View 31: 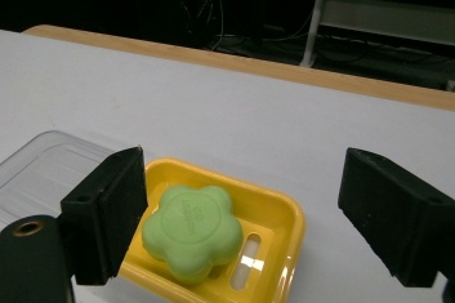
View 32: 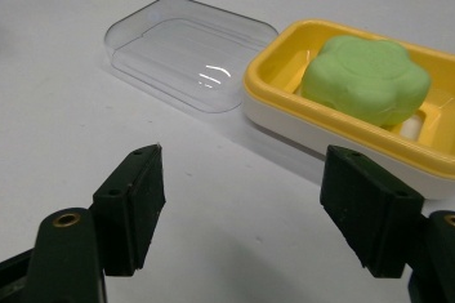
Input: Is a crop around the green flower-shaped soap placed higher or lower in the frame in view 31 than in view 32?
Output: Lower
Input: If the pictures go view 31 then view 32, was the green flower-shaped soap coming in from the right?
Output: No
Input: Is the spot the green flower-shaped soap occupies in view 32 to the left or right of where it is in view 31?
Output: Right
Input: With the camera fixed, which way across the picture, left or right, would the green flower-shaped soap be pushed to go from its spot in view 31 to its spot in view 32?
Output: Right
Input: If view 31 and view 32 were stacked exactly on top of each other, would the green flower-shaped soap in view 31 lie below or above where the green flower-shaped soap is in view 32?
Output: Below
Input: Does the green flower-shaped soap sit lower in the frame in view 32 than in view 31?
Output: No
